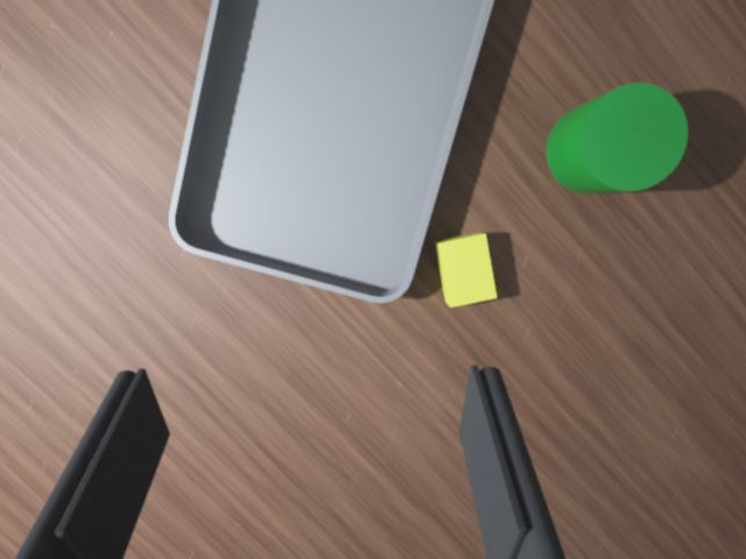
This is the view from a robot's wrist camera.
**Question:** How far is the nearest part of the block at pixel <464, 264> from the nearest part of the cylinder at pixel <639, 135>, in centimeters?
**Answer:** 5.7 centimeters

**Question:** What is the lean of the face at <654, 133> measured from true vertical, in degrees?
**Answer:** 90 deg

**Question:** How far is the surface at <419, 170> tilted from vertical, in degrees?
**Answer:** 90 deg

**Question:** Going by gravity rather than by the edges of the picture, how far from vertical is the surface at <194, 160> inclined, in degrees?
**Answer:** 2 deg

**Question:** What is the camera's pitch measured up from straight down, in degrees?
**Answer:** 9 deg

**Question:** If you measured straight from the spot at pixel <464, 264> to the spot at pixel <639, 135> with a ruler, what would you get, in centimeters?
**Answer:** 11.3 centimeters

